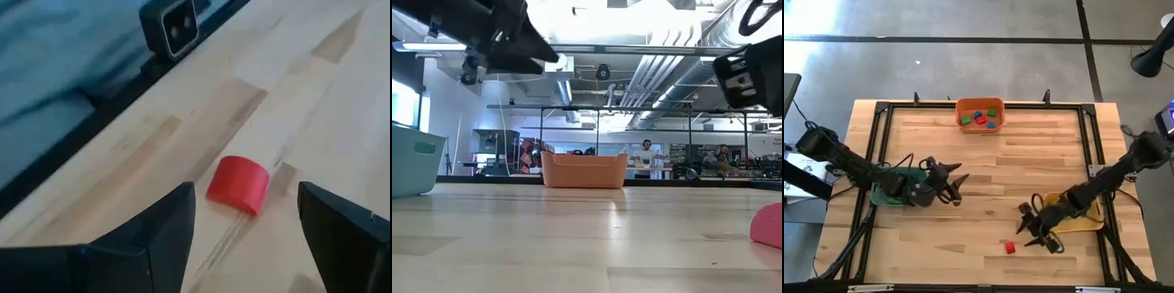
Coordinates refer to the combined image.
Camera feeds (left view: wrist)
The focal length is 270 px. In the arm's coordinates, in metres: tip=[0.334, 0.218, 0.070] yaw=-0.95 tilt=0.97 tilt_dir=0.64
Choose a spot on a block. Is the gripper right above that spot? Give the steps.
Block: at (237, 185)
Spot straight below the gripper: (245, 244)
Offset right in the picture ≈ -0.004 m
Offset up in the picture ≈ 0.032 m
Picture right, in the arm's axes = (cos(yaw), sin(yaw)) = (cos(-0.95), sin(-0.95)) = (0.582, -0.813)
Picture up, in the arm's axes = (-sin(yaw), cos(yaw)) = (0.813, 0.582)
Move = offset right × picture right + offset up × picture up = -0.004 × (0.582, -0.813) + 0.032 × (0.813, 0.582) = (0.024, 0.022) m
Target = tip + move = (0.334, 0.218) + (0.024, 0.022) = (0.358, 0.240) m
Length of the move = √(0.024² + 0.022²) = 0.033 m
Lined up (within 0.02 m)? 0.033 ≥ 0.02, so no
